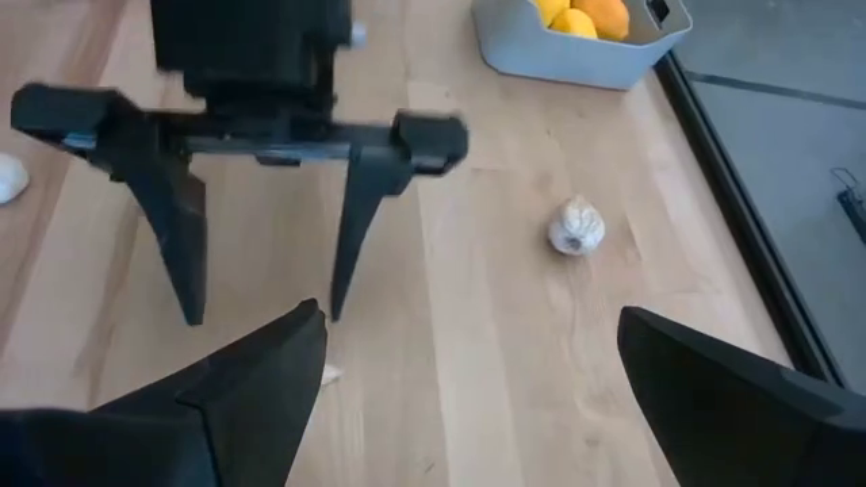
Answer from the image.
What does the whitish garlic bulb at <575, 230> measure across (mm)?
Roughly 40 mm

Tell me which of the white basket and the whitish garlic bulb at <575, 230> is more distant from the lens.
The white basket

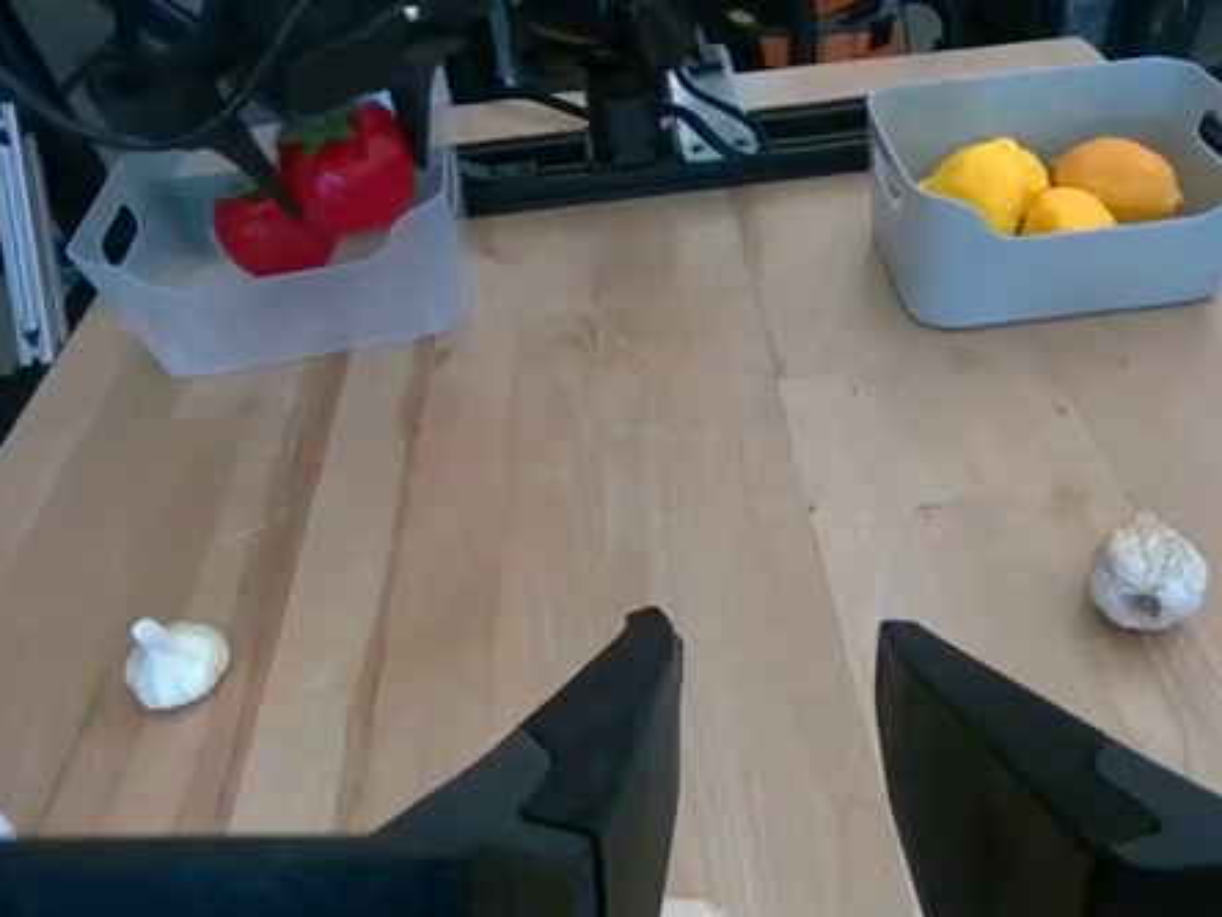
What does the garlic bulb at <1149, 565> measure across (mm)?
Roughly 39 mm

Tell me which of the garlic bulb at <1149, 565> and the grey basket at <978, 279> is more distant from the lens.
The grey basket

